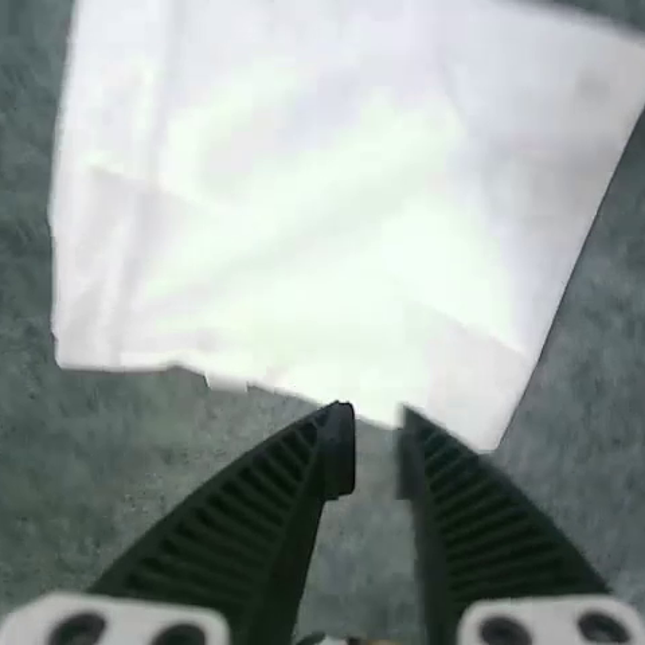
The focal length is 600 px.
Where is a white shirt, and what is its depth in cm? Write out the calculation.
Pixel: (340, 214)
Opposite edges: (55, 136), (583, 241)
Span in the image = sqrt((583 - 55)^2 + (241 - 136)^2) = 538 px
True span ≈ 18.8 cm
Depth = focal length * true span / span in the image = 600 * 18.8 / 538 = 21.0 cm
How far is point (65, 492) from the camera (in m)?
0.256
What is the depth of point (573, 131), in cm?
20.6
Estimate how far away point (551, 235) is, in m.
0.217
